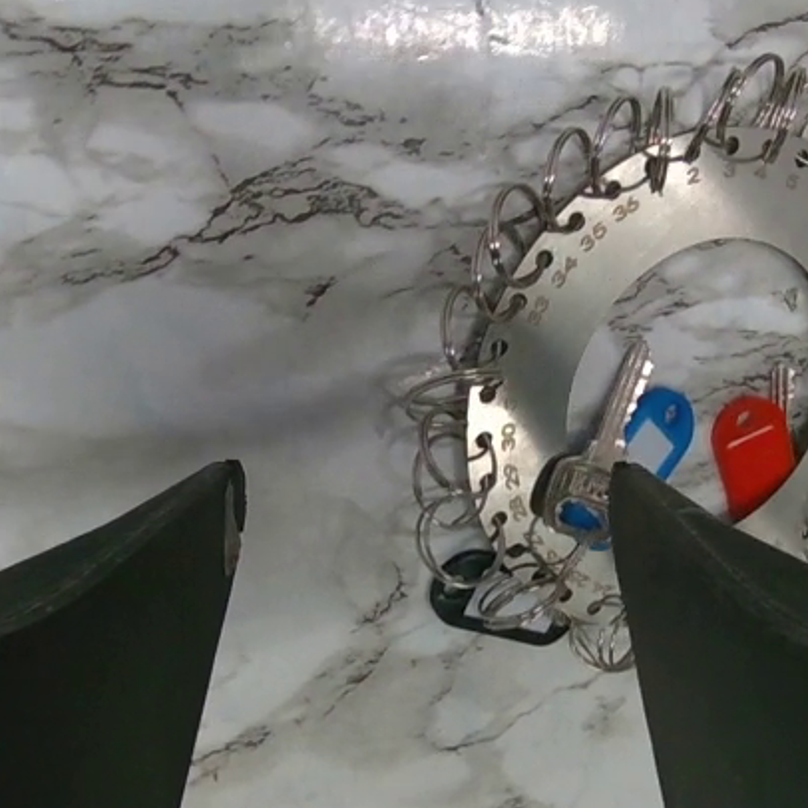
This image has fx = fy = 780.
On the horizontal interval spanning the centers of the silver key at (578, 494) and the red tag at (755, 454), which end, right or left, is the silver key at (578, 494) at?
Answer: left
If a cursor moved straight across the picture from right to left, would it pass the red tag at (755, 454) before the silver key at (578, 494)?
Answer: yes
